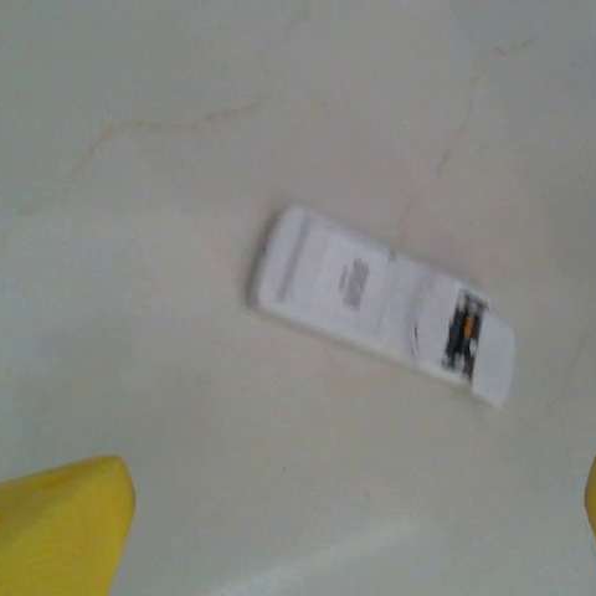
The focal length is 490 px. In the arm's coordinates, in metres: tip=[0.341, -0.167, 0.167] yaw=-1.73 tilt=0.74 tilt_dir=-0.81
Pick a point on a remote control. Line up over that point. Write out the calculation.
Remote control: pixel (350, 292)
Where the gripper would land: (202, 410)
Error right in the image: about 0.067 m
Error up in the image: about 0.055 m
Image right, in the arm's axes = (cos(yaw), sin(yaw)) = (cos(-1.73), sin(-1.73)) = (-0.159, -0.987)
Image up, in the arm's axes = (-sin(yaw), cos(yaw)) = (0.987, -0.159)
Move = error right * image right + error up * image up = 0.067 * (-0.159, -0.987) + 0.055 * (0.987, -0.159) = (0.044, -0.075) m
Goal = tip + move = (0.341, -0.167) + (0.044, -0.075) = (0.385, -0.242) m
Distance to move = sqrt(0.044^2 + (-0.075)^2) = 0.087 m
Lined up before moving (within 0.02 m)? 0.087 >= 0.02, so no
